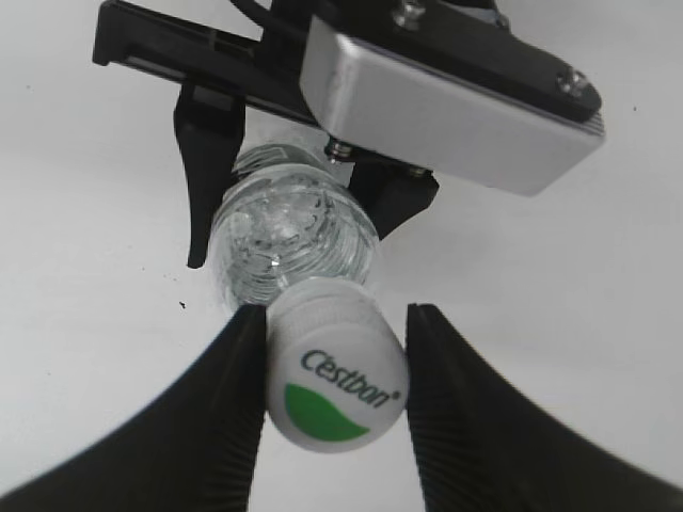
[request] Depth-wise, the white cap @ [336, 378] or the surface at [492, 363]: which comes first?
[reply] The white cap @ [336, 378]
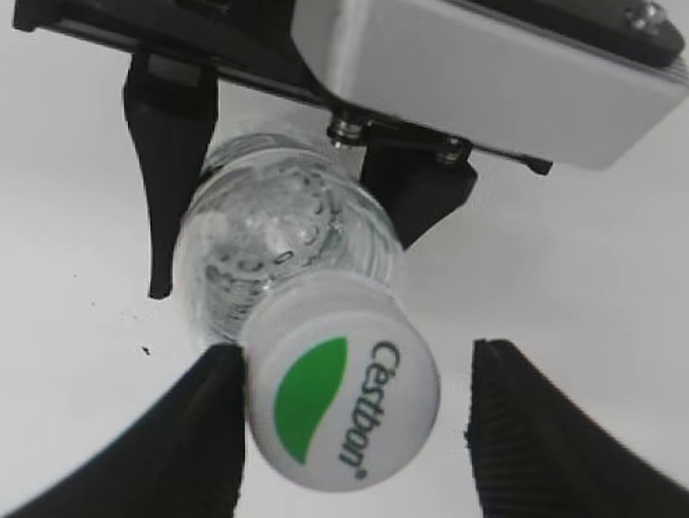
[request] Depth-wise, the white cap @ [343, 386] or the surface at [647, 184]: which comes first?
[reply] The white cap @ [343, 386]
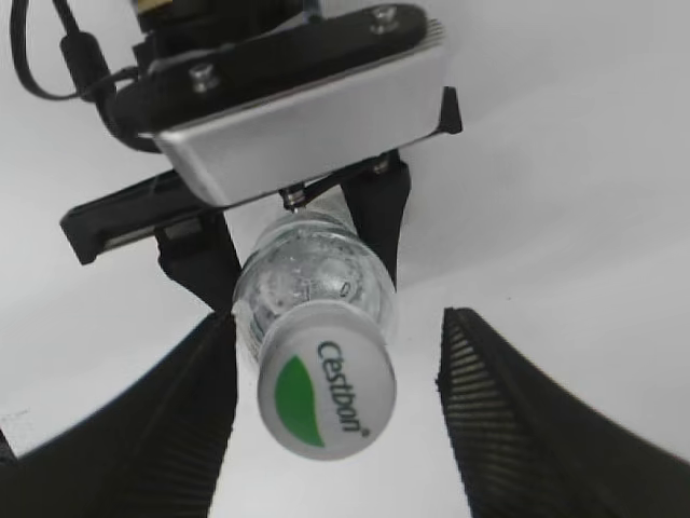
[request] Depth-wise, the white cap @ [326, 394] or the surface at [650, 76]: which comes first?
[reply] The white cap @ [326, 394]
